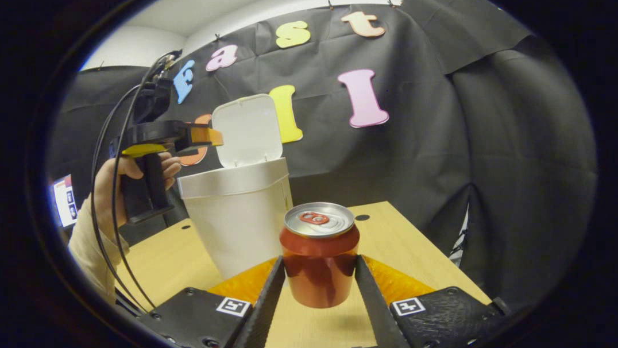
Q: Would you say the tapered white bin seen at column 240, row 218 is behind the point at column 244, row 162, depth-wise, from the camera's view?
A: no
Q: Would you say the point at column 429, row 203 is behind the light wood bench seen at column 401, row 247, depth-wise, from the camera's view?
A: yes
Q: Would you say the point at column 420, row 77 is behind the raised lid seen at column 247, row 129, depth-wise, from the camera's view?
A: yes
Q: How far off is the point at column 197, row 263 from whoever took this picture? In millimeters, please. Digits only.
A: 434
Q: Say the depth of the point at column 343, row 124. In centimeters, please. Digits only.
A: 72.6
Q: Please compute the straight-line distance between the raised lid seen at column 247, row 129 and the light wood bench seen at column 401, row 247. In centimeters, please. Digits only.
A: 53.9
